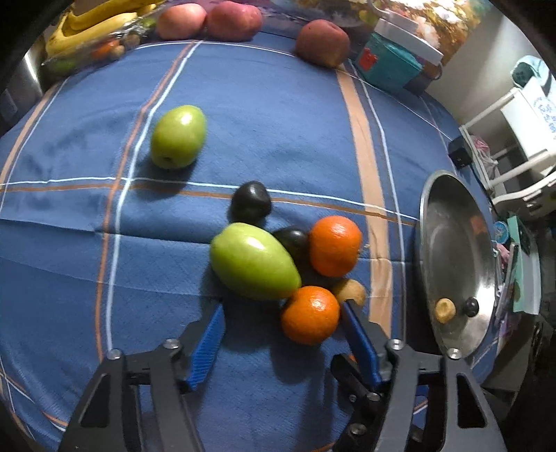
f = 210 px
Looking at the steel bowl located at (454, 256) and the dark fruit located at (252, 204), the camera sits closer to the dark fruit.
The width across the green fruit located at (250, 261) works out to 48 mm.
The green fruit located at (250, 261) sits 104 mm from the camera.
